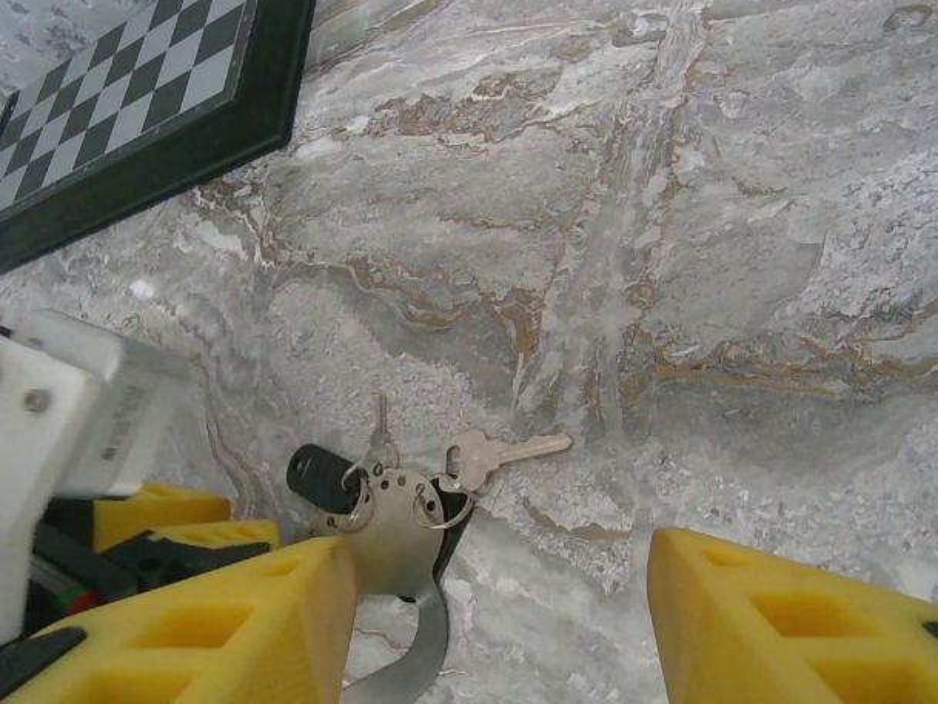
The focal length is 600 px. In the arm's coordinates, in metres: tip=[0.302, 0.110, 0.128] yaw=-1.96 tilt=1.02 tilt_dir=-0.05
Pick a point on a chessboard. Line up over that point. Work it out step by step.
Chessboard: pixel (176, 79)
Spot straight below the gripper: (681, 602)
Offset right in the image: about -0.269 m
Offset up in the image: about 0.335 m
Image right, in the arm's axes = (cos(yaw), sin(yaw)) = (cos(-1.96), sin(-1.96)) = (-0.379, -0.925)
Image up, in the arm's axes = (-sin(yaw), cos(yaw)) = (0.925, -0.379)
Move = offset right * image right + offset up * image up = -0.269 * (-0.379, -0.925) + 0.335 * (0.925, -0.379) = (0.412, 0.122) m
New position = tip + move = (0.302, 0.110) + (0.412, 0.122) = (0.714, 0.232) m
Length of the move = sqrt(0.412^2 + 0.122^2) = 0.430 m
Lined up before moving (within 0.02 m)? 0.430 >= 0.02, so no
